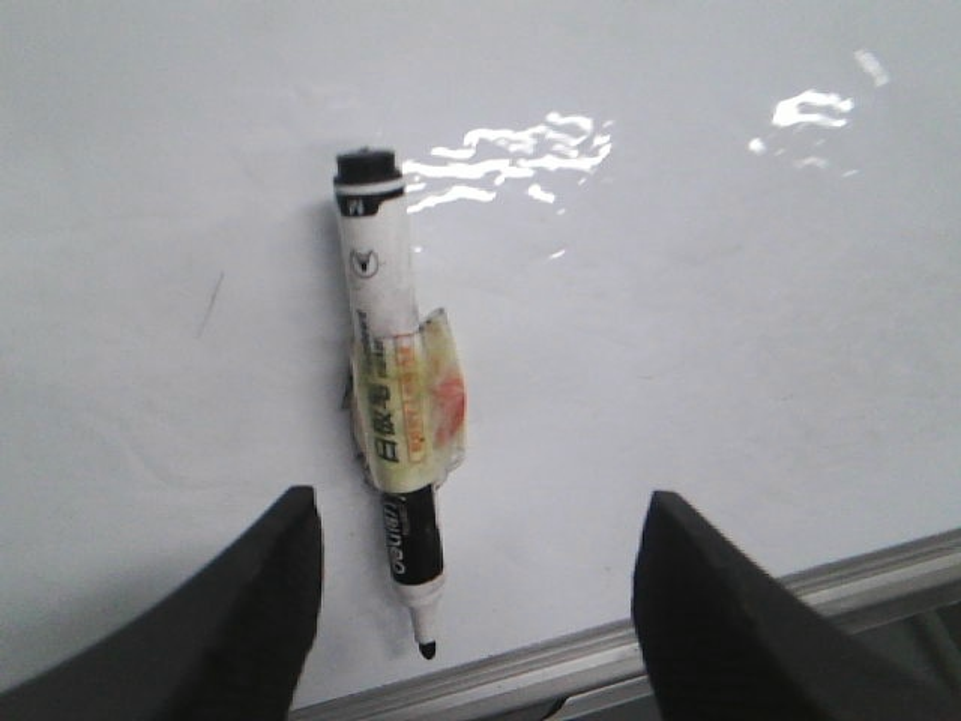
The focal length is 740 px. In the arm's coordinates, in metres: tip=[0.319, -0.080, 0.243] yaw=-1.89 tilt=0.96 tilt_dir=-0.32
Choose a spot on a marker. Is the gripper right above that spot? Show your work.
Marker: pixel (401, 424)
Going straight down, the gripper lands at: (456, 690)
Offset right in the image ≈ -0.017 m
Offset up in the image ≈ 0.043 m
Image right, in the arm's axes = (cos(yaw), sin(yaw)) = (cos(-1.89), sin(-1.89)) = (-0.314, -0.949)
Image up, in the arm's axes = (-sin(yaw), cos(yaw)) = (0.949, -0.314)
Move = offset right × image right + offset up × image up = -0.017 × (-0.314, -0.949) + 0.043 × (0.949, -0.314) = (0.046, 0.003) m
Target = tip + move = (0.319, -0.080) + (0.046, 0.003) = (0.365, -0.077) m
Length of the move = √(0.046² + 0.003²) = 0.046 m
Lined up (within 0.02 m)? 0.046 ≥ 0.02, so no
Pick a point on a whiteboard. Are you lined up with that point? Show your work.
Whiteboard: pixel (685, 218)
Going straight down, the gripper lands at: (456, 690)
Offset right in the image ≈ 0.057 m
Offset up in the image ≈ 0.104 m
Image right, in the arm's axes = (cos(yaw), sin(yaw)) = (cos(-1.89), sin(-1.89)) = (-0.314, -0.949)
Image up, in the arm's axes = (-sin(yaw), cos(yaw)) = (0.949, -0.314)
Move = offset right × image right + offset up × image up = 0.057 × (-0.314, -0.949) + 0.104 × (0.949, -0.314) = (0.081, -0.087) m
Target = tip + move = (0.319, -0.080) + (0.081, -0.087) = (0.400, -0.167) m
Length of the move = √(0.081² + (-0.087)²) = 0.119 m
Lined up (within 0.02 m)? 0.119 ≥ 0.02, so no
